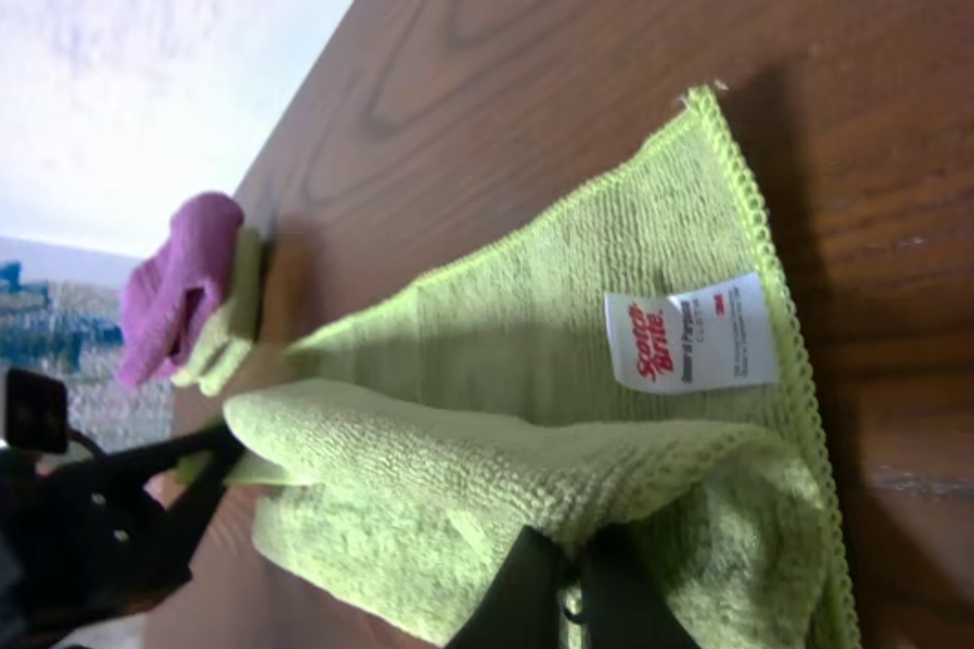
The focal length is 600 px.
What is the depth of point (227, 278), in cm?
43.6
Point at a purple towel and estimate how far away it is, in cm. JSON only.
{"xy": [174, 293], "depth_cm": 41.9}
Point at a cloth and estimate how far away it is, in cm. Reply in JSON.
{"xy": [393, 520], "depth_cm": 20.6}
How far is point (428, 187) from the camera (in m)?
0.246
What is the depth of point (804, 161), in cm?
11.3
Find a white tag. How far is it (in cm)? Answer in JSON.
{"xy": [693, 337], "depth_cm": 12.2}
